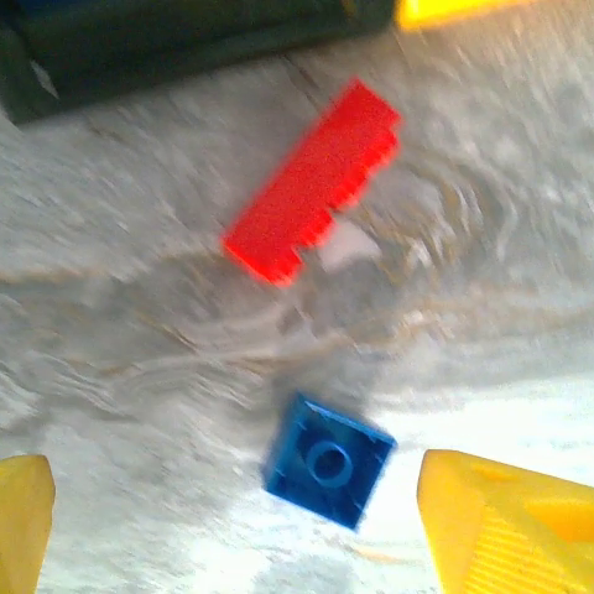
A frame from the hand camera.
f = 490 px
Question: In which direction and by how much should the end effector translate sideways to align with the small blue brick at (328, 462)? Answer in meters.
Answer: 0.031 to the right

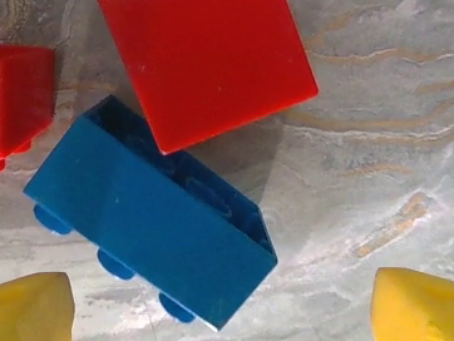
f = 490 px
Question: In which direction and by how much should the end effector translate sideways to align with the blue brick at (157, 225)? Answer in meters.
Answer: 0.012 to the left

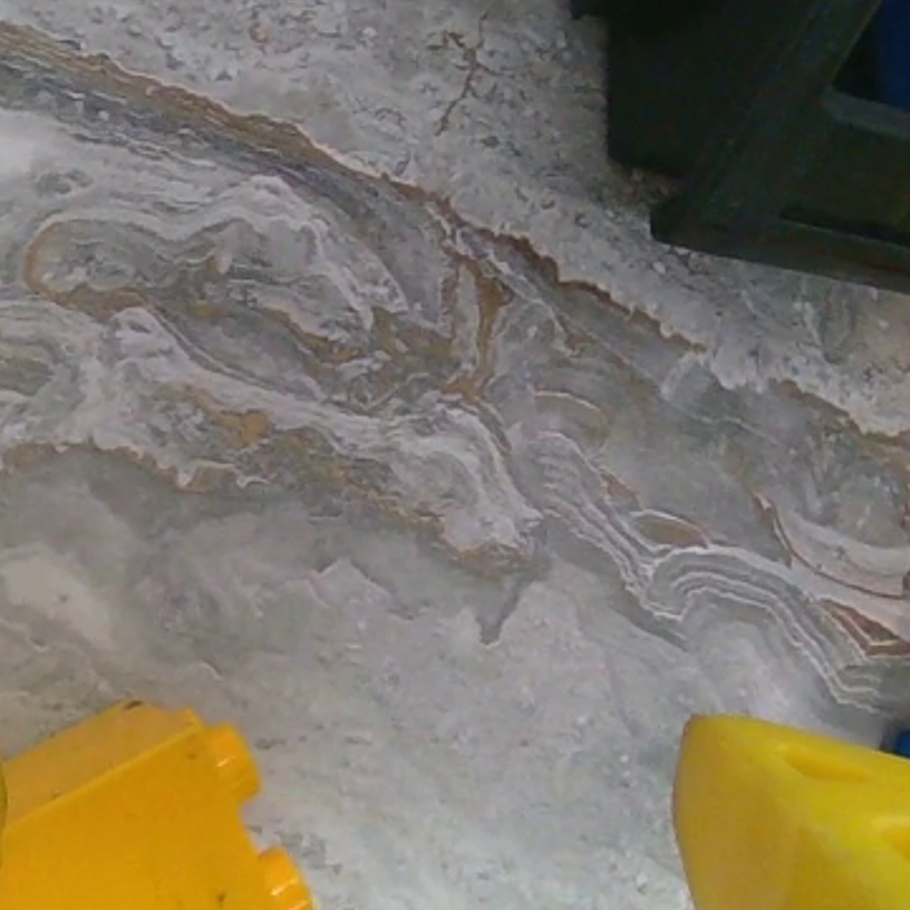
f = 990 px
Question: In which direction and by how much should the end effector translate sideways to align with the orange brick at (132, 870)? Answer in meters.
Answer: 0.021 to the left

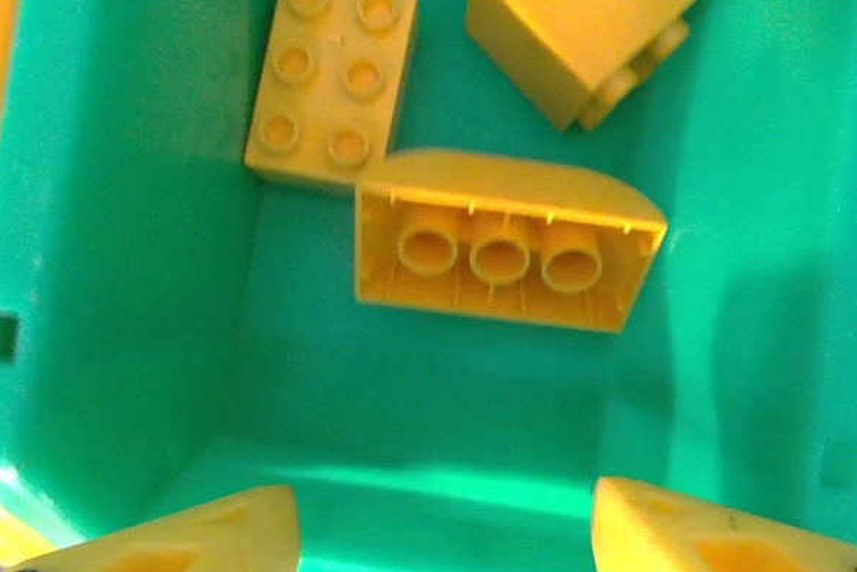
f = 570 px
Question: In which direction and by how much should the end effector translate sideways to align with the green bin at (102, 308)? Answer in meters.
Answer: 0.055 to the left

